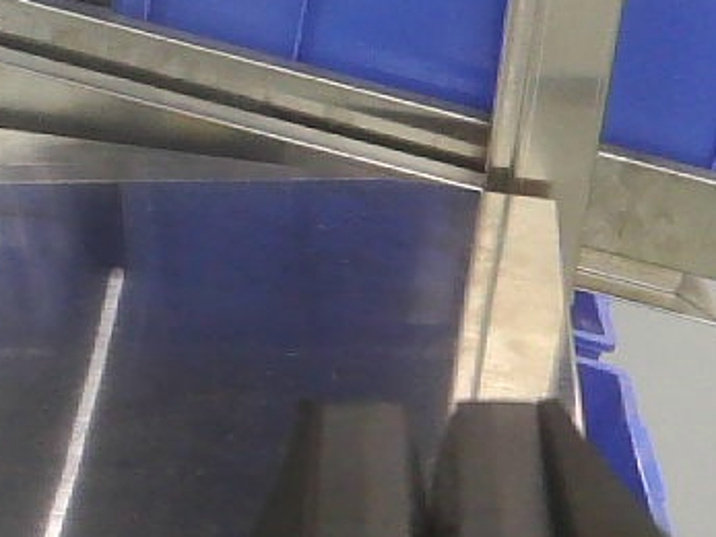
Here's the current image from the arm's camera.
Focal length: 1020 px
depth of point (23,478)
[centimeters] Depth: 34.0 centimeters.
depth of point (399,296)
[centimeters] Depth: 47.5 centimeters.
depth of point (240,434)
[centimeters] Depth: 37.0 centimeters.
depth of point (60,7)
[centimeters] Depth: 65.1 centimeters.
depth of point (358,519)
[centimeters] Depth: 9.2 centimeters.
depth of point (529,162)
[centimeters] Depth: 60.7 centimeters.
